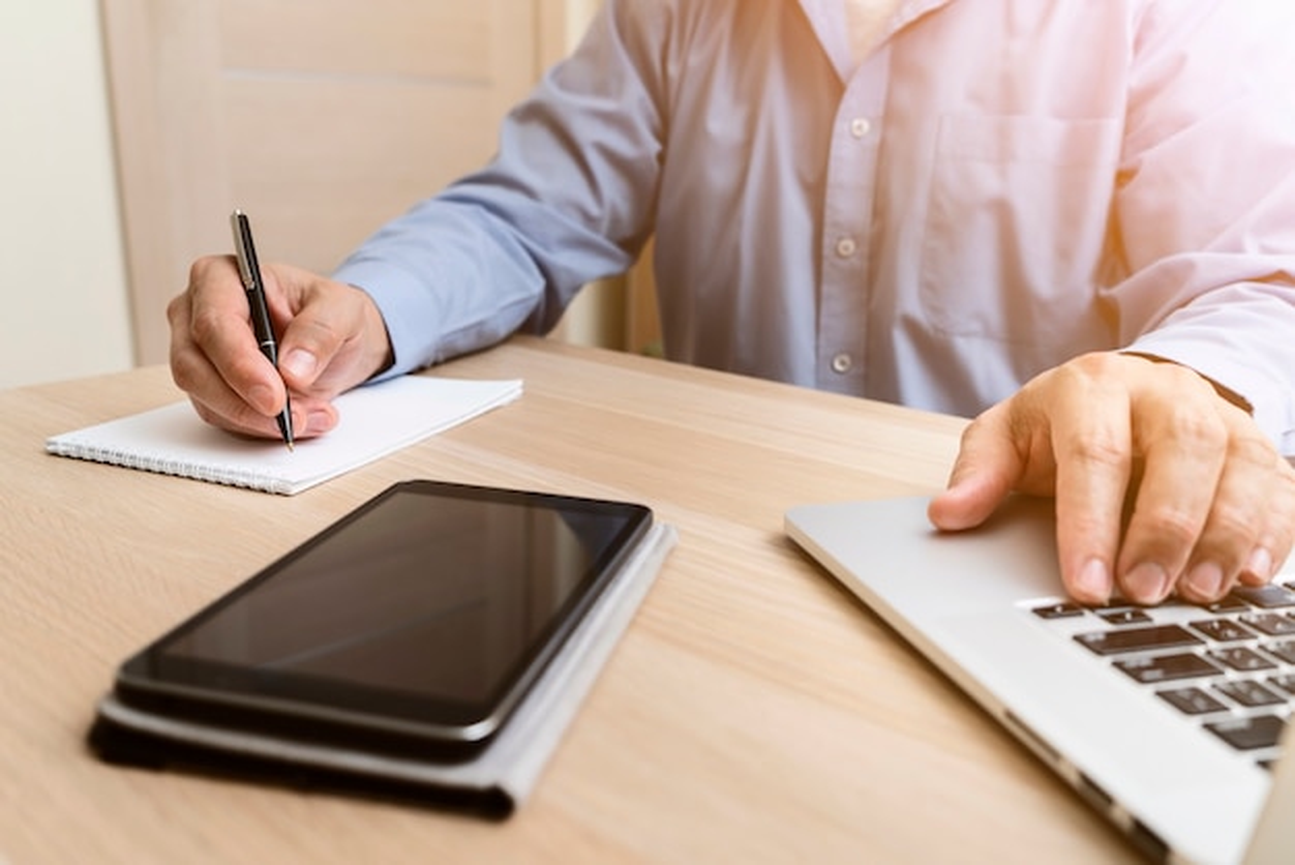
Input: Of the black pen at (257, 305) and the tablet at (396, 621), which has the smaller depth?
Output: tablet
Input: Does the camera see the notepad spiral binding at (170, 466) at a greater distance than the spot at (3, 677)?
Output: Yep
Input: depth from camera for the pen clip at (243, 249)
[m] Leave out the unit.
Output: 0.663
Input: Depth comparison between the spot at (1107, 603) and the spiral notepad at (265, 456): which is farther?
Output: spiral notepad at (265, 456)
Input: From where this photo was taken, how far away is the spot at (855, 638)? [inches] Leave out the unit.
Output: 18.3
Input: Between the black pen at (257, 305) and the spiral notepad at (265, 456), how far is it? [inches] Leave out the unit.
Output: 3.5
